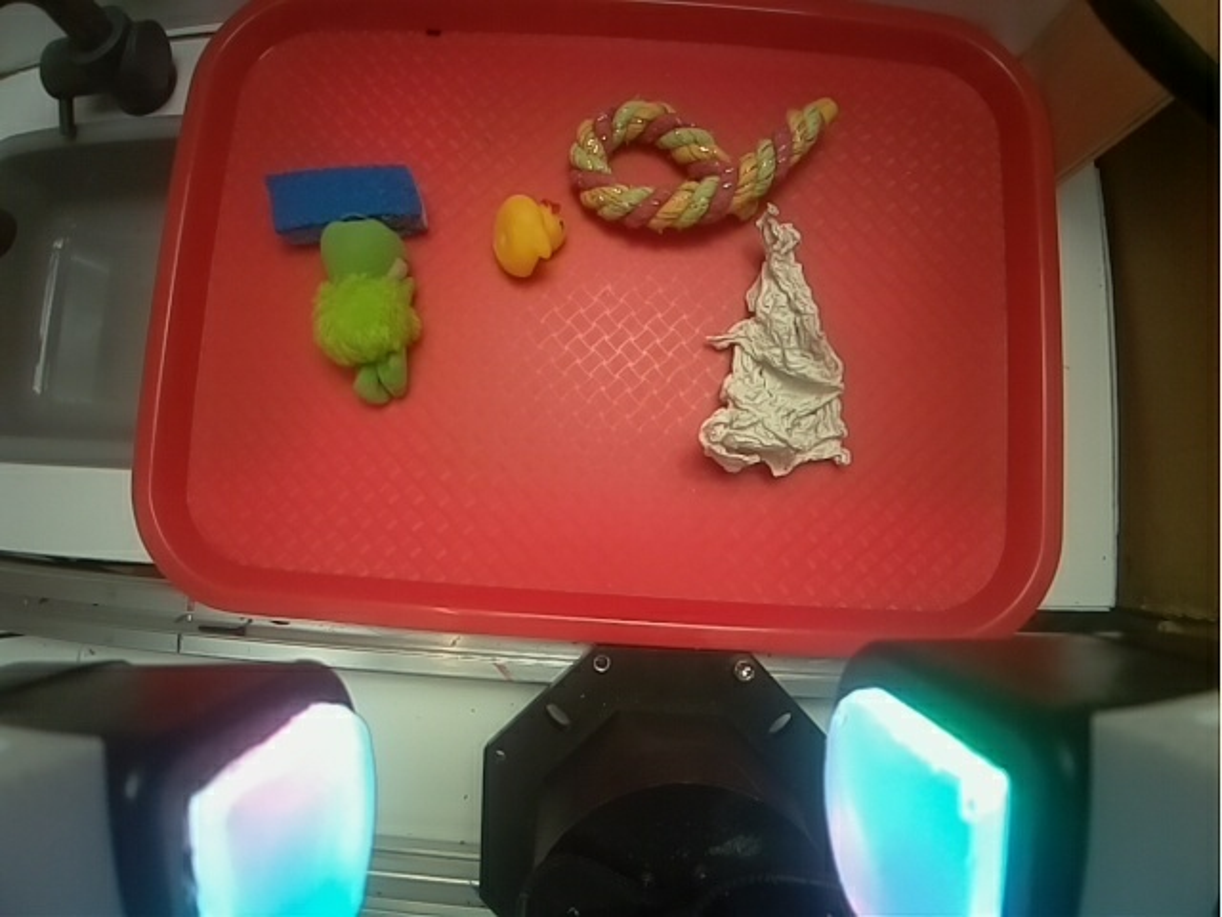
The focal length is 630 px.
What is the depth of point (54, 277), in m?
0.306
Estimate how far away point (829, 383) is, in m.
0.271
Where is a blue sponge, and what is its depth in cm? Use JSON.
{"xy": [346, 197], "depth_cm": 28.0}
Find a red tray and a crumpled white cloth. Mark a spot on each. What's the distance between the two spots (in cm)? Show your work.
Red tray: at (594, 554), depth ≈ 28.5 cm
Crumpled white cloth: at (778, 365), depth ≈ 27.3 cm
Gap across the image ≈ 11.5 cm
Depth gap = 28.5 - 27.3 = 1.2 cm
Straight-line distance = √(gap across the image² + depth gap²) = √(11.5² + 1.2²) = 11.6 cm
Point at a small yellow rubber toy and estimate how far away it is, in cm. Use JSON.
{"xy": [526, 234], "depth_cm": 26.8}
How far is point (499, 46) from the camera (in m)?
0.301
